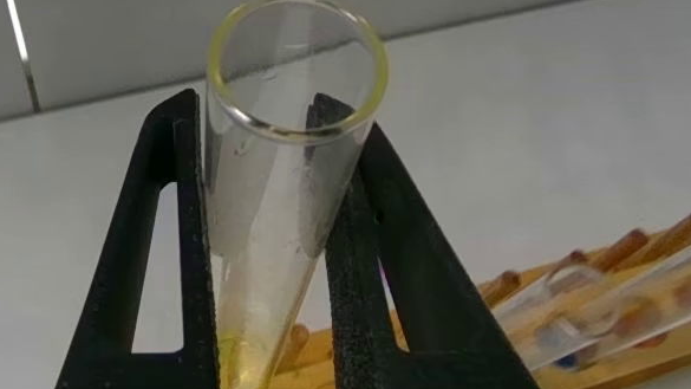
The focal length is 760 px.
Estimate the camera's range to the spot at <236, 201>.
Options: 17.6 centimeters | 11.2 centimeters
11.2 centimeters

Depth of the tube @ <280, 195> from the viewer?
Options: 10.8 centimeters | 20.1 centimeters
10.8 centimeters

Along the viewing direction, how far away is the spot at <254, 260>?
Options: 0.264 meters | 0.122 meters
0.122 meters

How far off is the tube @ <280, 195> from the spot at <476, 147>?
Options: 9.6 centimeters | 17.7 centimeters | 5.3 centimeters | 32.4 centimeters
32.4 centimeters

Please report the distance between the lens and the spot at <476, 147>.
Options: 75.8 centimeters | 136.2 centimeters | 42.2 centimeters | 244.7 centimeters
42.2 centimeters

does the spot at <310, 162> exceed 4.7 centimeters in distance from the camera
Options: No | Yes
Yes

